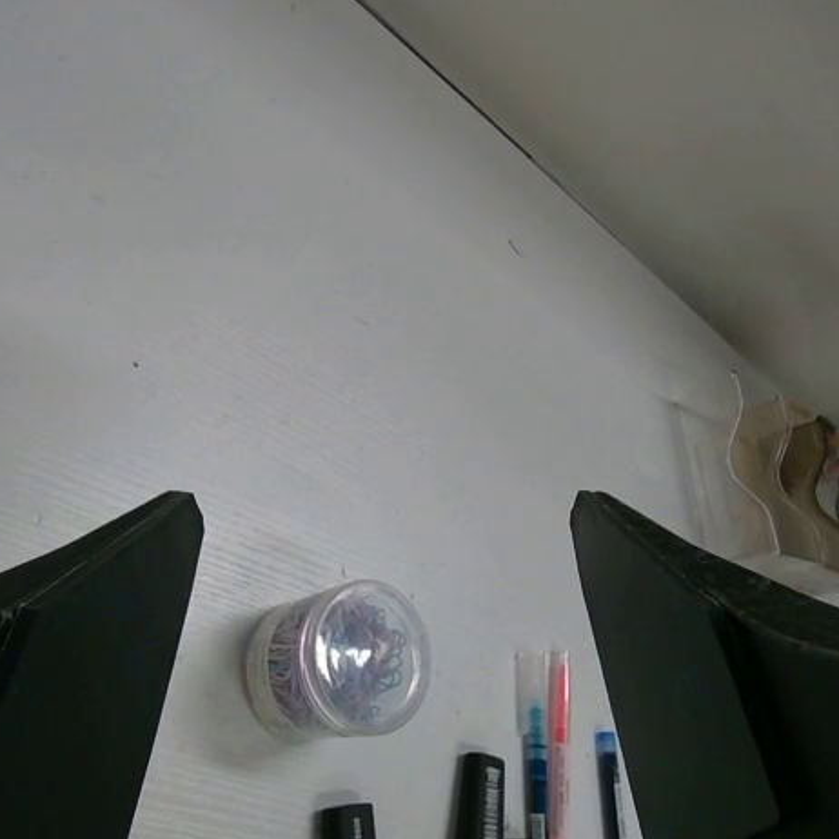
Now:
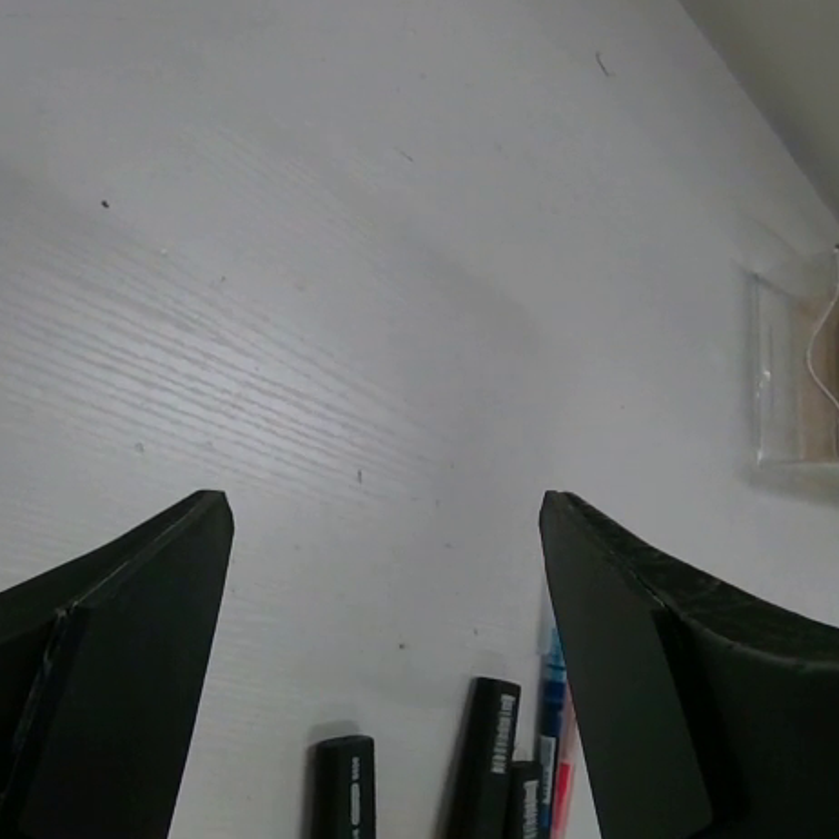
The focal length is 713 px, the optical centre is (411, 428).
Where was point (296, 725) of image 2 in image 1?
[302, 792]
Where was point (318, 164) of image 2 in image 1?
[294, 330]
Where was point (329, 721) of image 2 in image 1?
[330, 790]
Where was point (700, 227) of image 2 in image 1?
[617, 366]
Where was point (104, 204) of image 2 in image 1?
[135, 364]
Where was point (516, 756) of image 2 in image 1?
[507, 832]
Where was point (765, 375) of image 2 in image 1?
[698, 486]
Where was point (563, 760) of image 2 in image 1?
[555, 838]
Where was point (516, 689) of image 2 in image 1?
[501, 763]
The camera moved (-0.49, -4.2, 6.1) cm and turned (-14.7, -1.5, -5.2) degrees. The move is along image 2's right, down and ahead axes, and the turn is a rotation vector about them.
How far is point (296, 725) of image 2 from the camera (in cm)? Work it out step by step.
In image 1: (302, 792)
Lens distortion: small
Corrected for the turn = (302, 792) rotated by (14.7, 1.5, 5.2) degrees = (308, 574)
Parallax in y = 574 − 725 = -151 px
Pixels from centre = 574 − 428 = 146 px
Depth = (focal length × move down − pixels from centre × move ahead) / parallax = (713 × (-4.2) − 146 × 6.1) / (-151) = (-2994.6 − 890.6) / (-151) = -3885.2 / (-151) = 25.7 cm
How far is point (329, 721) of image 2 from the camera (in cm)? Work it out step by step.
In image 1: (330, 790)
Lens distortion: small
Corrected for the turn = (330, 790) rotated by (14.7, 1.5, 5.2) degrees = (333, 575)
Parallax in y = 575 − 721 = -146 px
Pixels from centre = 575 − 428 = 147 px
Depth = (focal length × move down − pixels from centre × move ahead) / parallax = (713 × (-4.2) − 147 × 6.1) / (-146) = (-2994.6 − 896.7) / (-146) = -3891.3 / (-146) = 26.7 cm
